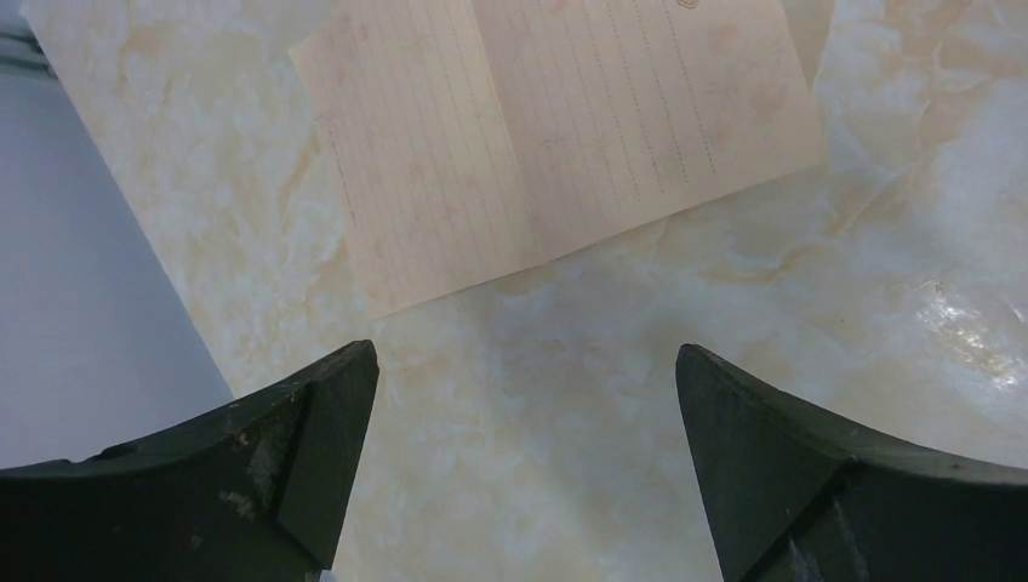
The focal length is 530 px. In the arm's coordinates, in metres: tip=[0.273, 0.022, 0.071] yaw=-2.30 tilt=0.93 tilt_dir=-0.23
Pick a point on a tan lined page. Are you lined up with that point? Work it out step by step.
Tan lined page: pixel (523, 142)
Going straight down, the gripper lands at: (601, 332)
Gap right in the image ≈ -0.031 m
Gap up in the image ≈ 0.071 m
Image right, in the arm's axes = (cos(yaw), sin(yaw)) = (cos(-2.30), sin(-2.30)) = (-0.666, -0.746)
Image up, in the arm's axes = (-sin(yaw), cos(yaw)) = (0.746, -0.666)
Move = gap right * image right + gap up * image up = -0.031 * (-0.666, -0.746) + 0.071 * (0.746, -0.666) = (0.074, -0.024) m
Goal = tip + move = (0.273, 0.022) + (0.074, -0.024) = (0.347, -0.002) m
Length of the move = sqrt(0.074^2 + (-0.024)^2) = 0.078 m
Lined up (within 0.02 m)? 0.078 >= 0.02, so no
